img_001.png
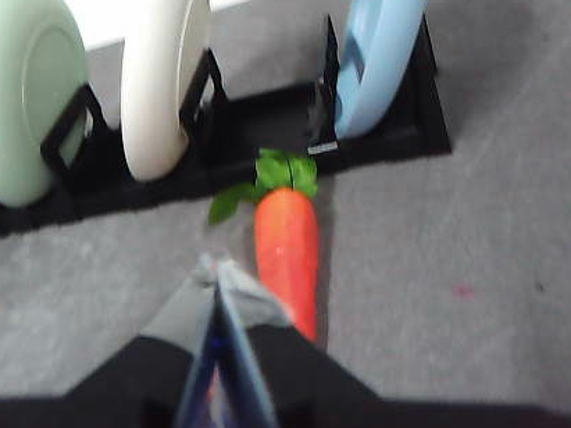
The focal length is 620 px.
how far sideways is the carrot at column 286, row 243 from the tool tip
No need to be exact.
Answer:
right: 4 cm
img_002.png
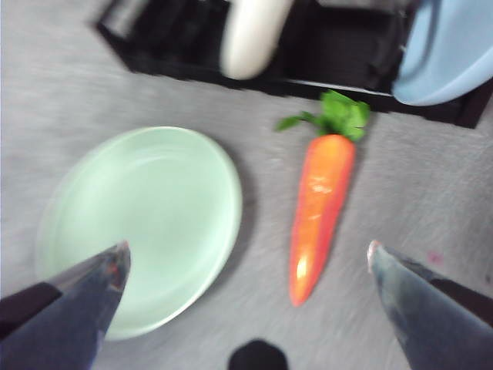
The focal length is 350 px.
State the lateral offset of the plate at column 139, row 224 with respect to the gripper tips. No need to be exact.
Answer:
left: 11 cm
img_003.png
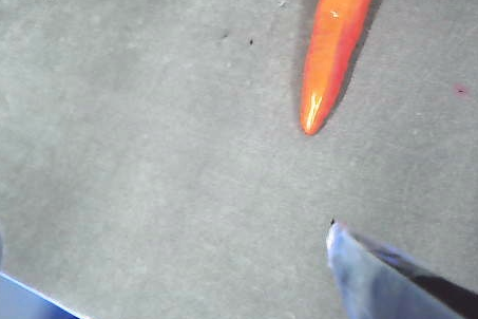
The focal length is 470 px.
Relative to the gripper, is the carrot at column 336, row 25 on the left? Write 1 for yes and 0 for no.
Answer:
0
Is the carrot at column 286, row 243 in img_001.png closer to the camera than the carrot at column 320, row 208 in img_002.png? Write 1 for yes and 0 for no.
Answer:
0
